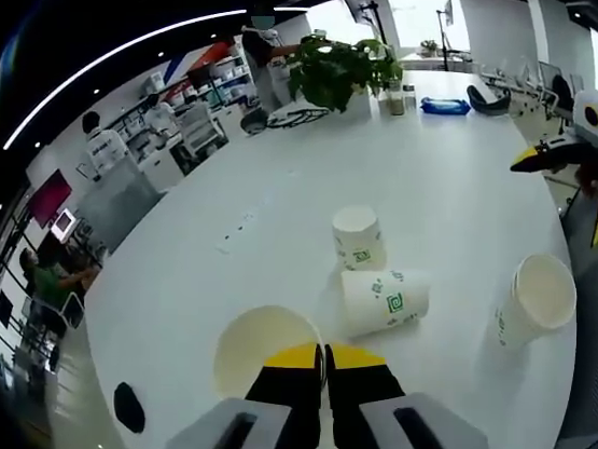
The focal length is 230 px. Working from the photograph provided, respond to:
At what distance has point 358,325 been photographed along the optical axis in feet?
0.639

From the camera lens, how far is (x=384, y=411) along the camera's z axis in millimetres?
44

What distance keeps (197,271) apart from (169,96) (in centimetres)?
571.3

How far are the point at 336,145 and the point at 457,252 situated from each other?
0.447 meters

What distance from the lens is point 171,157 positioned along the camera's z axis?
93.28 inches

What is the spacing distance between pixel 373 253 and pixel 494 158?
0.412 meters

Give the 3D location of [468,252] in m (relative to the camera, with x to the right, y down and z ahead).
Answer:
(0.228, 0.035, 0.245)

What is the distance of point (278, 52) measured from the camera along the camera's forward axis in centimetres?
126.5

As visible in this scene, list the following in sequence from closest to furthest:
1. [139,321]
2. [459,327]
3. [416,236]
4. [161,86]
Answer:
1. [459,327]
2. [416,236]
3. [139,321]
4. [161,86]

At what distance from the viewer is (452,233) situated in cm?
27.6

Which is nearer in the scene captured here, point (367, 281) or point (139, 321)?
point (367, 281)

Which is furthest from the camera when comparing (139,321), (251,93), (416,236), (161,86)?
(251,93)

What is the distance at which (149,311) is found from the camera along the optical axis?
37.7 cm

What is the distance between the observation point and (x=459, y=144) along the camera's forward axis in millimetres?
433

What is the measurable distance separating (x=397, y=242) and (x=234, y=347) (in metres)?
0.262

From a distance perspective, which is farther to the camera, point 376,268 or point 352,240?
point 376,268

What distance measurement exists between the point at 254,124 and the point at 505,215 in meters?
0.987

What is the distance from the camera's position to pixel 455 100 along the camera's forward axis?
22.84 inches

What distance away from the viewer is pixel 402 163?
441mm

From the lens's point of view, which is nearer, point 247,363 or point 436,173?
point 247,363

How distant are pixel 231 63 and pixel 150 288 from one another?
6366 mm

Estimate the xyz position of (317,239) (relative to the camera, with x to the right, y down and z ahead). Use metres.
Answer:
(0.029, 0.023, 0.362)

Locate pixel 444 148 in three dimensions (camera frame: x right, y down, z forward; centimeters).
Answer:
(33.8, -18.6, 43.8)
